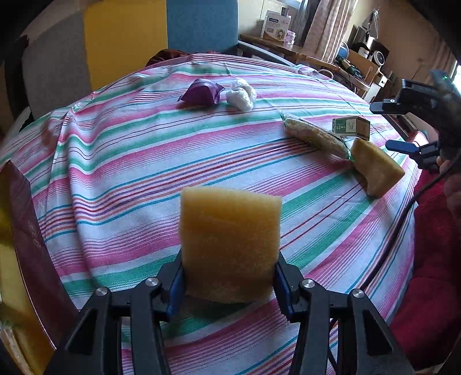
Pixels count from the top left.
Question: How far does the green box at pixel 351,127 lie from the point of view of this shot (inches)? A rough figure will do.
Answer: roughly 7 inches

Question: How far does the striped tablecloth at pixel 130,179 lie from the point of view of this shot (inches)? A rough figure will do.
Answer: roughly 6 inches

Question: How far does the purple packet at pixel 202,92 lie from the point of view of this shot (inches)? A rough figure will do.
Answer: roughly 8 inches

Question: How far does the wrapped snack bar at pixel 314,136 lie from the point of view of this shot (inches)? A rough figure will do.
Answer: roughly 8 inches

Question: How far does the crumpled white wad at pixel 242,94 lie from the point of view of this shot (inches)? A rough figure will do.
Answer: roughly 8 inches

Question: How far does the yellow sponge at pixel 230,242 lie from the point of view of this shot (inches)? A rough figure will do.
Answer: roughly 4 inches

